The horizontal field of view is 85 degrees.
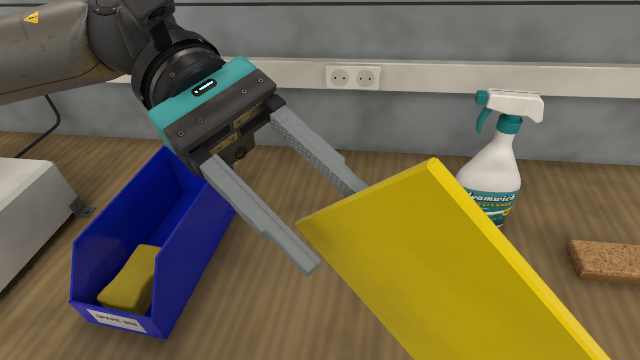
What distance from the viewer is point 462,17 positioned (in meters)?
0.623

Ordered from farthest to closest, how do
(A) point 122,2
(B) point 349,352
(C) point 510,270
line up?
(B) point 349,352, (A) point 122,2, (C) point 510,270

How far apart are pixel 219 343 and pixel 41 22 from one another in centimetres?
44.8

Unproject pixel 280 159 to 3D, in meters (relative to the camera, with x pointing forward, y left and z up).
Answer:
(0.840, 0.096, 0.050)

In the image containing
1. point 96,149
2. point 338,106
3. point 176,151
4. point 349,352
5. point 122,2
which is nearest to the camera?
point 122,2

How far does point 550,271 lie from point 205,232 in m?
0.588

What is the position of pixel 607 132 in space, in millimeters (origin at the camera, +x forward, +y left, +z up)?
(727, -602, 100)

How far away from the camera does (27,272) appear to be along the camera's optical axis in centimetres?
62.6

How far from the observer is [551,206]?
2.262 ft

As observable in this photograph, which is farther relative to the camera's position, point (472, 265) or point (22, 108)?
point (22, 108)

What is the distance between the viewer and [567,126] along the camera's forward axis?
2.400 ft

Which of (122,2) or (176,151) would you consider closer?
(122,2)

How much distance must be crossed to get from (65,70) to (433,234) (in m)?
0.289

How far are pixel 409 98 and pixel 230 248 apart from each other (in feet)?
1.568

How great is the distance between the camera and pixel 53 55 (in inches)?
10.04

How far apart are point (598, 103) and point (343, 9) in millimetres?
537

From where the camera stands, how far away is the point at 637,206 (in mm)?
680

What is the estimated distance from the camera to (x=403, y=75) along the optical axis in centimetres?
69.1

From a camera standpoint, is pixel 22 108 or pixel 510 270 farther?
pixel 22 108

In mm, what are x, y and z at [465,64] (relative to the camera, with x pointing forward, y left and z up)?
(660, -277, 220)

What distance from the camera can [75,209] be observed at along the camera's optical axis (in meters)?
0.716

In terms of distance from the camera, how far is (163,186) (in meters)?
0.689

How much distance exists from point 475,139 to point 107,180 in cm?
85.2
